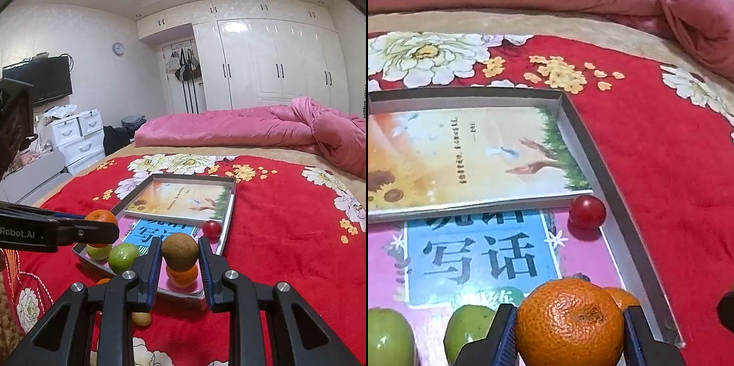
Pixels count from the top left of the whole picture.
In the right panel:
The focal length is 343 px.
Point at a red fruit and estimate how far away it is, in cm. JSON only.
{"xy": [586, 211], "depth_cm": 27.7}
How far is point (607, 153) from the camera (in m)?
0.356
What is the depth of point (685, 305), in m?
0.266
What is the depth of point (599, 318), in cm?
10.6
